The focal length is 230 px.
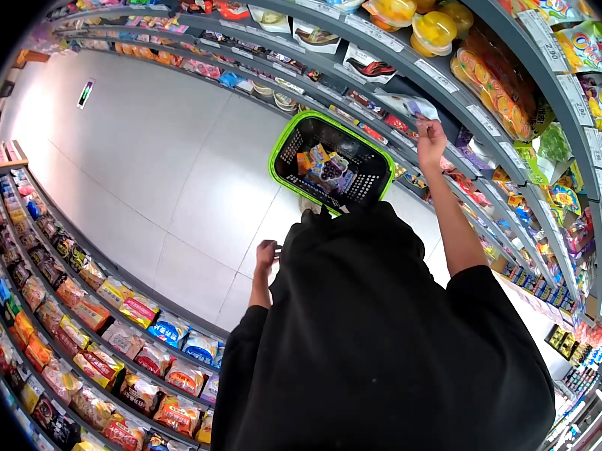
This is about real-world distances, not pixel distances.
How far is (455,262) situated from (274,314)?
0.328 m

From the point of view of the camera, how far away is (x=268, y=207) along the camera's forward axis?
1.421 meters

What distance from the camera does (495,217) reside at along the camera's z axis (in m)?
0.818

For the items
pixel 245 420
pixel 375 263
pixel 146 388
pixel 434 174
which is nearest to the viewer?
pixel 245 420

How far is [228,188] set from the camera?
140.0cm

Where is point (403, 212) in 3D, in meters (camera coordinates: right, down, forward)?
(0.696, -0.093, 1.468)

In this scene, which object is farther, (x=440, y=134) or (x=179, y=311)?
(x=179, y=311)

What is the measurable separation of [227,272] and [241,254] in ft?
0.567

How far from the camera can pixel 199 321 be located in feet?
5.073

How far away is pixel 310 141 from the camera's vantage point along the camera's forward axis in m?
1.373

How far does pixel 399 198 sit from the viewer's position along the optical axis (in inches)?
57.27

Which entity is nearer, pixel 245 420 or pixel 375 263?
pixel 245 420

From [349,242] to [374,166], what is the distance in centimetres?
105.2

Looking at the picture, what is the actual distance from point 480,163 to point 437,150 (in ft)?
1.078

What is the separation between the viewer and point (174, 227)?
1443mm

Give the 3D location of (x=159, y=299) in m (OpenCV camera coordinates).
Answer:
(-1.129, 0.561, 1.506)

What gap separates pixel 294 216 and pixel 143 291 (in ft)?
4.441

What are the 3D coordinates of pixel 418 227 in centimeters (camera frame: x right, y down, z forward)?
(84.3, 0.7, 151.2)

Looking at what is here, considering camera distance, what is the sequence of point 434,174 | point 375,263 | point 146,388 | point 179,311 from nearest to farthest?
point 375,263, point 434,174, point 146,388, point 179,311

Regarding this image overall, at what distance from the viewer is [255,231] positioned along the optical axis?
57.55 inches

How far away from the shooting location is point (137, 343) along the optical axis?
1079 millimetres

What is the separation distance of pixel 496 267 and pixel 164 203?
2787mm
